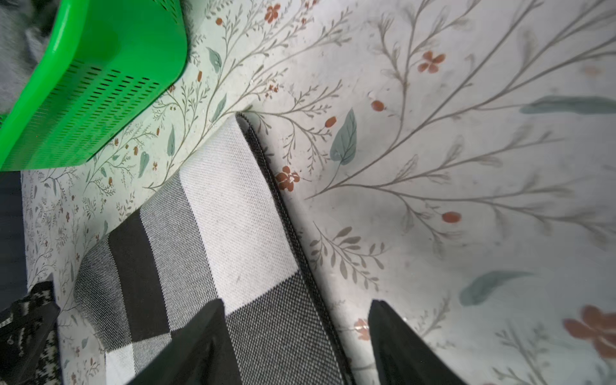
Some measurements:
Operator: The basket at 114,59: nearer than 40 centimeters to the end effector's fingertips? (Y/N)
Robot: Y
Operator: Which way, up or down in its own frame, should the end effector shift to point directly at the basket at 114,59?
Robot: up
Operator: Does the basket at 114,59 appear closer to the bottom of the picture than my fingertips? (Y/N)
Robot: N
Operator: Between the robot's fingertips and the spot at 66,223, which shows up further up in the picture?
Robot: the spot at 66,223
